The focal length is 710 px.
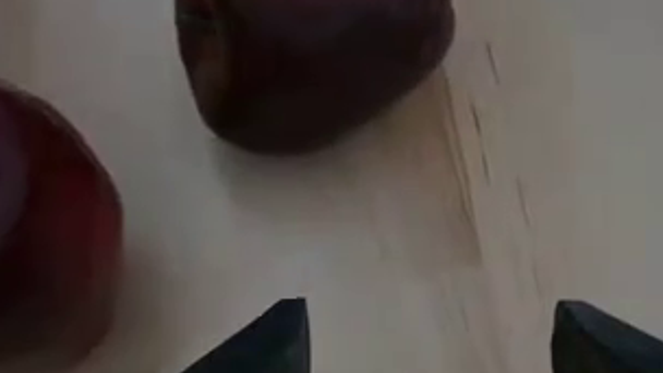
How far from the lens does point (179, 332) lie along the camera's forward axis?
19.8cm

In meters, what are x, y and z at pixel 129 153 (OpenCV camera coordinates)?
(-0.061, -0.010, 0.222)

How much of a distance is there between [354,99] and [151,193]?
0.228ft

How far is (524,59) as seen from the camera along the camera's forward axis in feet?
0.758

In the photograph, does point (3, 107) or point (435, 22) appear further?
point (435, 22)

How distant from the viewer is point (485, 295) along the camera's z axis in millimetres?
199

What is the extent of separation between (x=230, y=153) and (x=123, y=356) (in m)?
0.067

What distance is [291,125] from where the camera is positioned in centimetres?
19.0

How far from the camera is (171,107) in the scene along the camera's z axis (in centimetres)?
22.8

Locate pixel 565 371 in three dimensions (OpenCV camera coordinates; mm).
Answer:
(33, 26, 98)

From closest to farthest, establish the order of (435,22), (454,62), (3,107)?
(3,107)
(435,22)
(454,62)

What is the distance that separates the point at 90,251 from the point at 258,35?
0.063 meters

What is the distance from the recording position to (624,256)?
202 millimetres

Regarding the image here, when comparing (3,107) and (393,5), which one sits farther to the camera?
(393,5)

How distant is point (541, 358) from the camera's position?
0.191 meters

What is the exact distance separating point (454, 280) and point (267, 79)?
0.254 feet

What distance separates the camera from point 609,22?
0.776 feet

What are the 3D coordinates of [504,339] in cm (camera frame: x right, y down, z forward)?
(4.8, 4.2, 19.3)

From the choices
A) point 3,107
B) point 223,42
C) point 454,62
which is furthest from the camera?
point 454,62

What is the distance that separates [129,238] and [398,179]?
81 mm

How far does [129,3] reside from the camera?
0.246m

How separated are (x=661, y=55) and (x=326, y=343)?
0.145 meters

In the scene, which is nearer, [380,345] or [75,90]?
[380,345]
